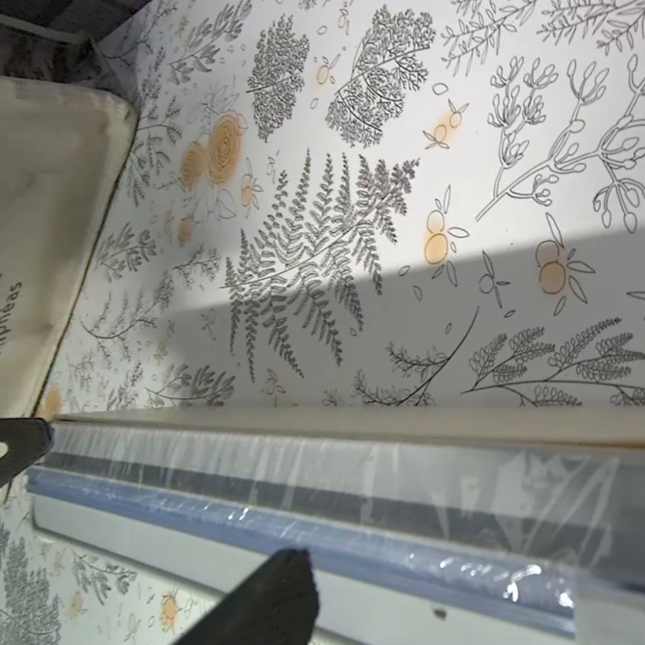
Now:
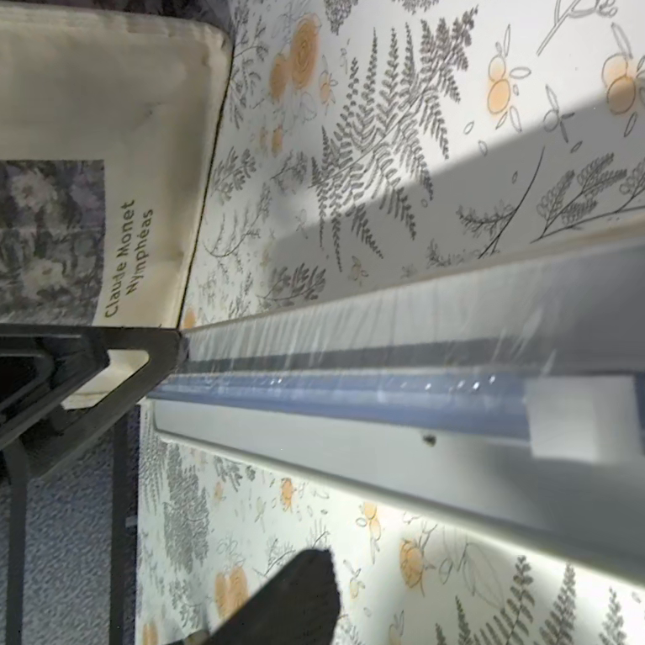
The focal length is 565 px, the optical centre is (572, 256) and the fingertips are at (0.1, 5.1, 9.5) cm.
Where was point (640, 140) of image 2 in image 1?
[567, 321]
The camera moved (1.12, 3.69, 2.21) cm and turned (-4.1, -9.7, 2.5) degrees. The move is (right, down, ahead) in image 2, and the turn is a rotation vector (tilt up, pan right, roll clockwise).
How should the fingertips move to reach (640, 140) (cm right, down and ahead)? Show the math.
In image 1: (567, 321)
Lens distortion: small, but non-square pixels can throw off triangulation
Depth by eye ≈ 15.9 cm
Right of the camera ≈ 1.9 cm
Down from the camera ≈ -3.1 cm
From the fingertips = (right, down, depth) - fingertips = (1.9, -3.1, 15.9) - (0.1, 5.1, 9.5) = (1.8, -8.2, 6.4) cm
Between the fingers? no
